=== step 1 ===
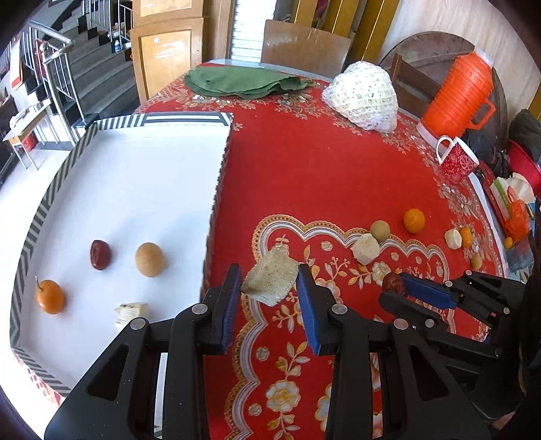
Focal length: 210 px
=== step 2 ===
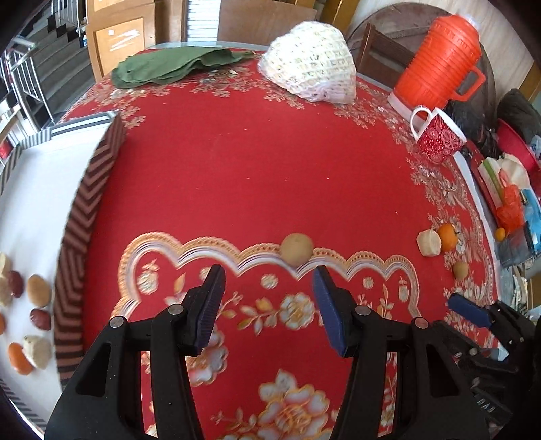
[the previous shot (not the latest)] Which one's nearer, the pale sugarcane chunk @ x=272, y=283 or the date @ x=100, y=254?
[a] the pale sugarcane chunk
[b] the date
[a]
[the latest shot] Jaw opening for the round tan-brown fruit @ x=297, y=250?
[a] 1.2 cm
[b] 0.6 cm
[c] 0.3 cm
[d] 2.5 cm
[d]
